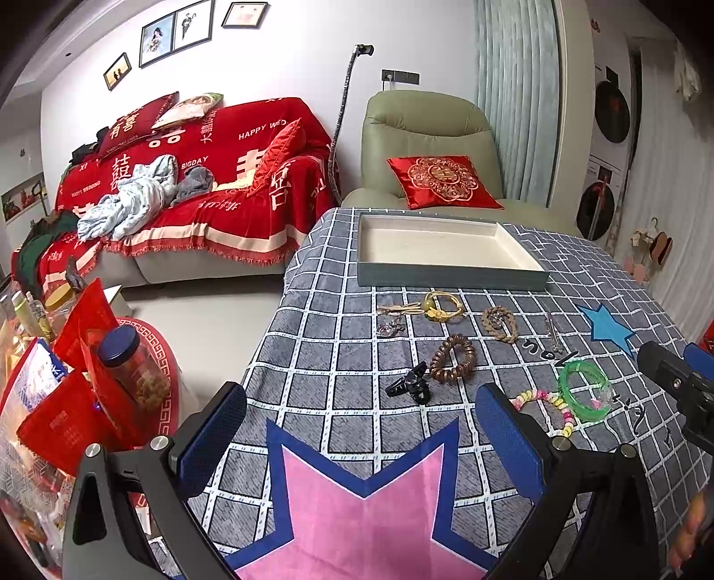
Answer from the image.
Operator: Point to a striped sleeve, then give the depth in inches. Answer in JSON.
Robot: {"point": null, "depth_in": null}
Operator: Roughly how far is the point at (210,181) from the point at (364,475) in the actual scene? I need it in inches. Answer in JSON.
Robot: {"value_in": 63.8}
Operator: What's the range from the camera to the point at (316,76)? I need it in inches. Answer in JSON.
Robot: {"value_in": 51.9}
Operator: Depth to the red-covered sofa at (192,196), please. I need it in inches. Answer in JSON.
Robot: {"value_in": 45.2}
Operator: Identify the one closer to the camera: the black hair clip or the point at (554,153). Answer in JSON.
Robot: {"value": "black hair clip"}
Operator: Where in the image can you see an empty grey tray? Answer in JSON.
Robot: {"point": [451, 275]}
